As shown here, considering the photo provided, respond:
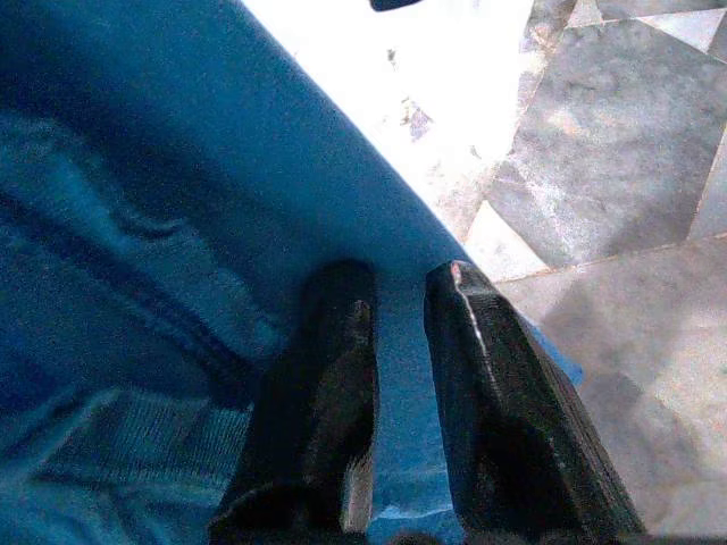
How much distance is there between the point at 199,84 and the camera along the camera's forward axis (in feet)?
0.244

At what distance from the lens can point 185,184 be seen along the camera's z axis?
0.280ft

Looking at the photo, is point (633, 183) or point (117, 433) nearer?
point (117, 433)

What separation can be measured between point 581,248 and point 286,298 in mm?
663

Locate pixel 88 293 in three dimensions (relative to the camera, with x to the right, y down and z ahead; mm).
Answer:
(-50, 5, 84)

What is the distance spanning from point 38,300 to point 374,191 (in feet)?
0.209

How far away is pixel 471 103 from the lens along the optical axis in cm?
83.0

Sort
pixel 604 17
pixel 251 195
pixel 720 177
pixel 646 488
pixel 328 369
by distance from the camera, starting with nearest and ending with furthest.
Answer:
pixel 328 369 → pixel 251 195 → pixel 646 488 → pixel 720 177 → pixel 604 17

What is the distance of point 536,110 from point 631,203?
0.230 meters

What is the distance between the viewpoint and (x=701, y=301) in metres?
0.593

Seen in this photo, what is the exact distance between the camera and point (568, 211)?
0.696m

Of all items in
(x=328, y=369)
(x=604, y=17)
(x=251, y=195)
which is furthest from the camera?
(x=604, y=17)

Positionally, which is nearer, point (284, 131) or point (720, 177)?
point (284, 131)

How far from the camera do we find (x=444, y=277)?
0.089m

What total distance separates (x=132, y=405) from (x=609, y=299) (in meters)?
0.665

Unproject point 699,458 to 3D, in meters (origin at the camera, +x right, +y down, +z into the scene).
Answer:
(0.385, 0.216, 0.524)

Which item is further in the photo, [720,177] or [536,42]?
[536,42]

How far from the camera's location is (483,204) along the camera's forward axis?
0.745 meters

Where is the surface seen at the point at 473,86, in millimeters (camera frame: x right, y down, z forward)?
(205, -337, 849)

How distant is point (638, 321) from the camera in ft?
1.987

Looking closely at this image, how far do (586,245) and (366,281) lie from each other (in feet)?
2.183

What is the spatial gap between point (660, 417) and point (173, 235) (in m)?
0.637

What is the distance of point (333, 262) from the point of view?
97 millimetres
